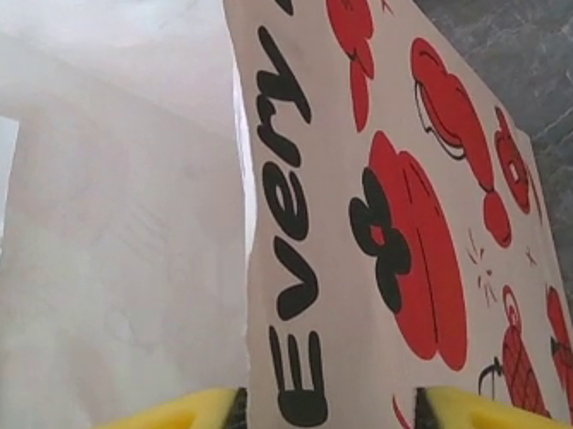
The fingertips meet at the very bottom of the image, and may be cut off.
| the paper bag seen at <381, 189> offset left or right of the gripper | Right by 0.010 m. |
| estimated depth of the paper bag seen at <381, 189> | 0.139 m. |
